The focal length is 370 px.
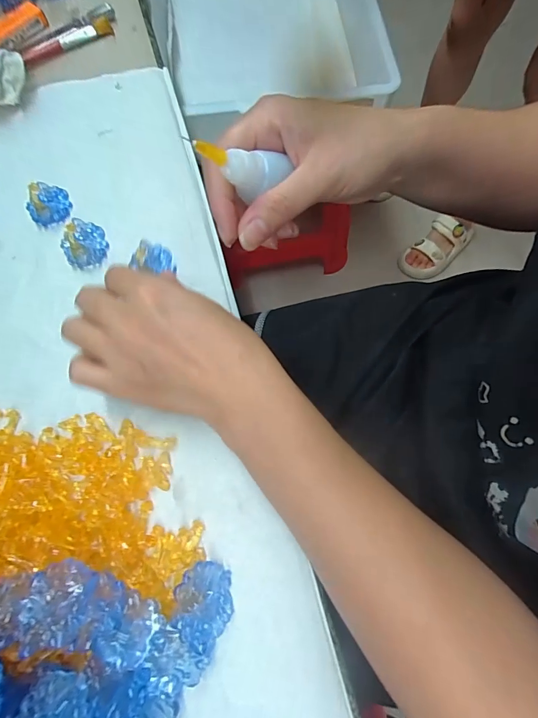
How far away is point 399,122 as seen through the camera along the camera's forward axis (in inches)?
7.64

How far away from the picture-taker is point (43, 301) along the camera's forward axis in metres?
0.26

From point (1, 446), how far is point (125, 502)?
87 millimetres

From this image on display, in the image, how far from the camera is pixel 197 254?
260 millimetres

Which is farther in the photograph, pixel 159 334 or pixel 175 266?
pixel 175 266

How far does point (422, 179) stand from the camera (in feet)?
0.73

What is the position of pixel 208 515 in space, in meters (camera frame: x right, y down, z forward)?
(-0.035, 0.090, 0.212)

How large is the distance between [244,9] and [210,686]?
3.389 feet

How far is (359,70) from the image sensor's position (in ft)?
2.57

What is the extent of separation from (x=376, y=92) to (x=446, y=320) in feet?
1.19

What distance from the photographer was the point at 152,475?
21.4cm

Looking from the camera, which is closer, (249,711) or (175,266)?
(249,711)

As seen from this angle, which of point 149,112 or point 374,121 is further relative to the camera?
point 149,112

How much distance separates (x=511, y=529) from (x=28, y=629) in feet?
0.80

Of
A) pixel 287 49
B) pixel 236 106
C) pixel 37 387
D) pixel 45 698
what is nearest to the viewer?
pixel 45 698

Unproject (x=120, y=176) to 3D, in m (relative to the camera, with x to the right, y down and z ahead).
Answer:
(-0.117, -0.145, 0.290)

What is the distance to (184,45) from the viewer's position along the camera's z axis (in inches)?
25.87

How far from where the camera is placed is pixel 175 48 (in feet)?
2.09

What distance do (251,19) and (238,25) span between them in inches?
1.16

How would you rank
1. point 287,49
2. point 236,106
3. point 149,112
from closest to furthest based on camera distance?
point 149,112
point 236,106
point 287,49

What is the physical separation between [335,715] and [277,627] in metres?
0.05

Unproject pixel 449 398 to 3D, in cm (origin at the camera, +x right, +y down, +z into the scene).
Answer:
(13.2, 2.9, 26.9)

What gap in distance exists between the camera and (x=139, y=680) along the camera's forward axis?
0.18 metres
